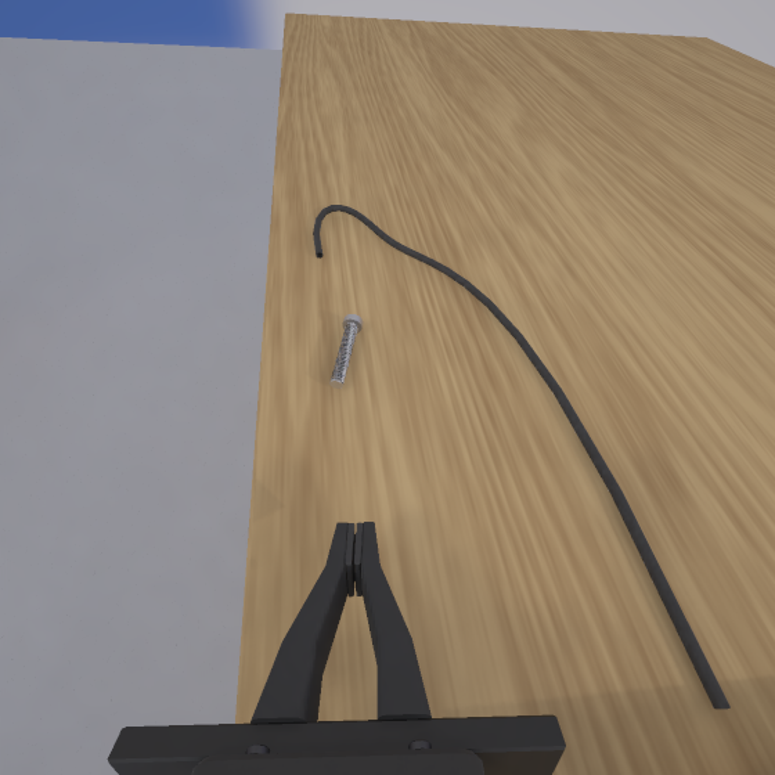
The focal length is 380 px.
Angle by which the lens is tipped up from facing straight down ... 36°
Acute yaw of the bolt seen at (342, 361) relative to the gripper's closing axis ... 81°
